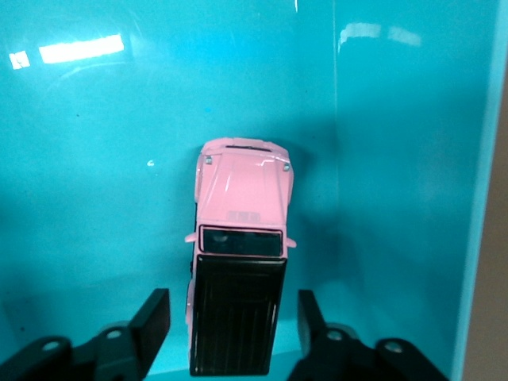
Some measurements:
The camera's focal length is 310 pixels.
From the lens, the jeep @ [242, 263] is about fourteen centimetres away.
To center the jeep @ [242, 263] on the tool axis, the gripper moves zero centimetres to the right and three centimetres up.
